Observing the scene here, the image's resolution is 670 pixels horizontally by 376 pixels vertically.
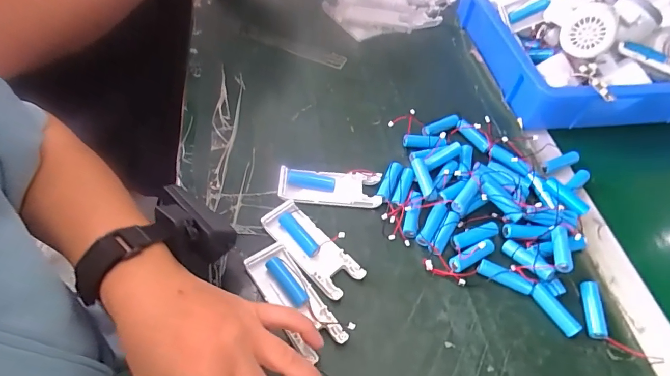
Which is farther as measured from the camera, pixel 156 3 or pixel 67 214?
pixel 156 3

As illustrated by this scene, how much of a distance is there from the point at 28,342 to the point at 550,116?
0.526 meters

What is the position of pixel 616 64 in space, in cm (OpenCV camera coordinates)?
(34.0, -14.9, 48.6)

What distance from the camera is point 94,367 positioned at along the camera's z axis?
0.914ft

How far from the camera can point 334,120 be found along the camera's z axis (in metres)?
0.488

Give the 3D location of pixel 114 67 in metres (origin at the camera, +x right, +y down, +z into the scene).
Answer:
(-0.343, -0.188, 0.627)

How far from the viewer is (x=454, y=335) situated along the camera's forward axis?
0.351 metres

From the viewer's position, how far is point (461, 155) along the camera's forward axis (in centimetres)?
44.9

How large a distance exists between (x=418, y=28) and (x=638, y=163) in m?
0.443

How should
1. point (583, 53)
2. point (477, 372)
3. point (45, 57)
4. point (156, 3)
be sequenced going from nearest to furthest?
point (477, 372) → point (583, 53) → point (156, 3) → point (45, 57)

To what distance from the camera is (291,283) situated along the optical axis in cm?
35.4

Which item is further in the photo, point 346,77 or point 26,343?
point 346,77

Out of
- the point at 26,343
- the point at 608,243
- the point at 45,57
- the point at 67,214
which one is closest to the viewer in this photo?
the point at 26,343

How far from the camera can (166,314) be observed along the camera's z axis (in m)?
0.258

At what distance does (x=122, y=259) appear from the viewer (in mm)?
271

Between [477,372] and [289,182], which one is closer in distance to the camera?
[477,372]

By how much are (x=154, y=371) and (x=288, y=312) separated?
0.094 m

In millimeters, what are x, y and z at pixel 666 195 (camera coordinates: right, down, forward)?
(549, 12, 666)

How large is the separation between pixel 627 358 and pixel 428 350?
0.568 feet

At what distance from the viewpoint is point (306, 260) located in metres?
0.378

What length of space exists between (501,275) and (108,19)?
60.7 cm

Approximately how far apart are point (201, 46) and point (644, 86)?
0.541 metres

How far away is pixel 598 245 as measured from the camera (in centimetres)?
41.6
